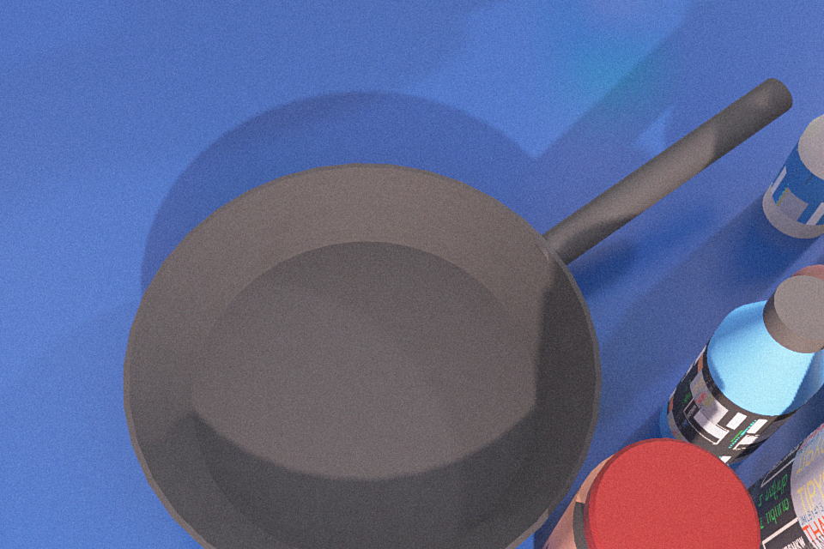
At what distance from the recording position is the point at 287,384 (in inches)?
19.90

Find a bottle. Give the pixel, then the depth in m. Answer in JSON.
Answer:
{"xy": [752, 373], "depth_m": 0.405}

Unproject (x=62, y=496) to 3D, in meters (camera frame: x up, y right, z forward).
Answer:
(-0.113, -0.178, 0.475)

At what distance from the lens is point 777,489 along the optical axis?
0.41 metres

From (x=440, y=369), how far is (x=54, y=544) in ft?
0.71

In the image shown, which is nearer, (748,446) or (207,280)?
(748,446)

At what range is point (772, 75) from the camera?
63.4 centimetres

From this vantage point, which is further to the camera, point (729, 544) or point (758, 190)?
point (758, 190)

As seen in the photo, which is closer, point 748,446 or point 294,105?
point 748,446

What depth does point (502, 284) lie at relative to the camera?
1.744 feet

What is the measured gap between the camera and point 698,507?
354 millimetres

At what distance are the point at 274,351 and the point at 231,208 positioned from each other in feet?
0.27

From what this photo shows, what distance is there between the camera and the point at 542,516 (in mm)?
433

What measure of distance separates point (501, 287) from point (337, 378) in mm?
107

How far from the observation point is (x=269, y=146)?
0.59 meters

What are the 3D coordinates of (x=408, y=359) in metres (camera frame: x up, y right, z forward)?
(-0.047, -0.002, 0.515)

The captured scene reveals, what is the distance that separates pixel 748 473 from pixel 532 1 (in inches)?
14.01

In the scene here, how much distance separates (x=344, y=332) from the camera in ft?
1.71
